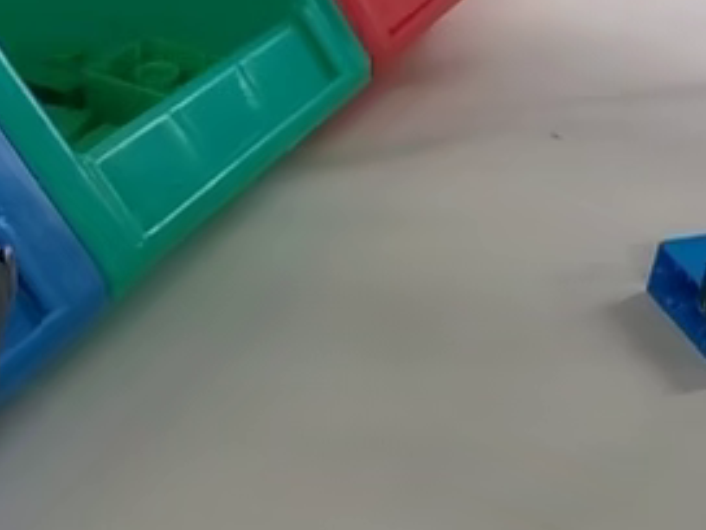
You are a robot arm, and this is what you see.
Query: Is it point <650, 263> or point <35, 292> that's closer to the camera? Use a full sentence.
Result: Comparing point <650, 263> with point <35, 292>, the nearer to the camera is point <35, 292>.
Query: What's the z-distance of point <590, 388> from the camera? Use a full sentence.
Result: As far as I can tell, point <590, 388> is 0.238 metres from the camera.
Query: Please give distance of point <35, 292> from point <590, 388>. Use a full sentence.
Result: Taking depth into account, point <35, 292> and point <590, 388> are 0.125 metres apart.
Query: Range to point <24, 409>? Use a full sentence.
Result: Point <24, 409> sits 0.224 metres from the camera.
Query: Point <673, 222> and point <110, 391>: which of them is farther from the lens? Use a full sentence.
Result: Seen from the camera, of point <673, 222> and point <110, 391> the further one is point <673, 222>.
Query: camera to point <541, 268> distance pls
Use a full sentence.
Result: Point <541, 268> lies at roughly 0.273 metres from the camera.
